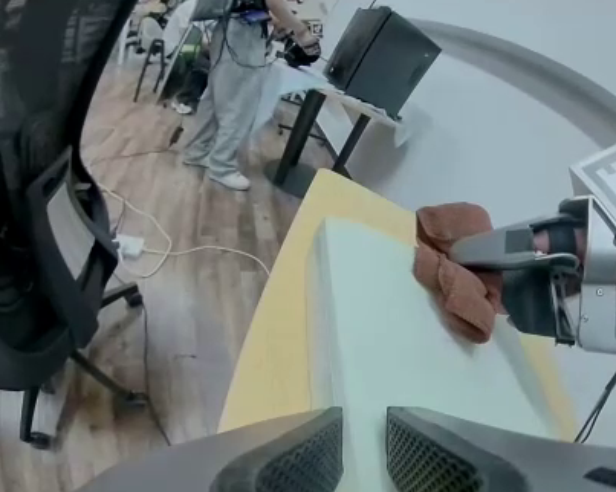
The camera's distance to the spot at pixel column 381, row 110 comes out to 1205 mm.
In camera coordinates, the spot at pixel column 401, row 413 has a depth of 81 mm.
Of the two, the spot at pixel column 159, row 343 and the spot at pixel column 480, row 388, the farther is the spot at pixel column 159, row 343.
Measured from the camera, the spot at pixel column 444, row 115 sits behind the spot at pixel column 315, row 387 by 1117 mm.
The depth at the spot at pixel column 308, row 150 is 2438 mm.
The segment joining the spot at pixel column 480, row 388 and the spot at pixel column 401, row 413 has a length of 88 mm.
